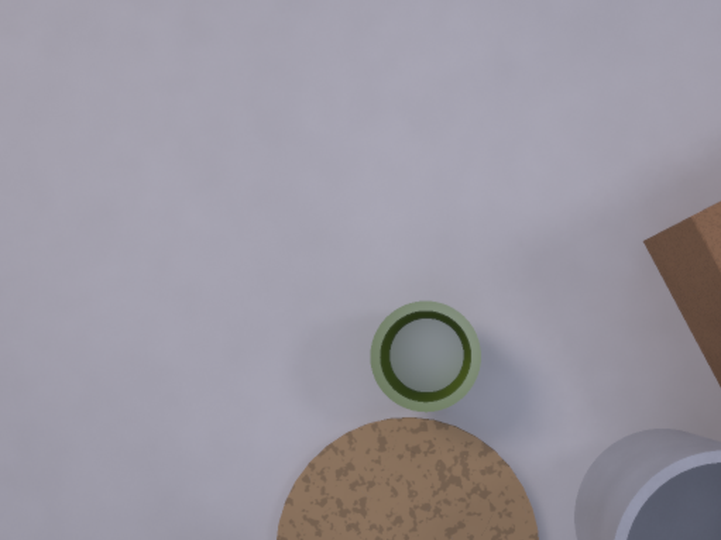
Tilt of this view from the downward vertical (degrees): 7
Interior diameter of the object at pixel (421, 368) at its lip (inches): 1.3
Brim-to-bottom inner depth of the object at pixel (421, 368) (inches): 1.1
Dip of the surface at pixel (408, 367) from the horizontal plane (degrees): 0
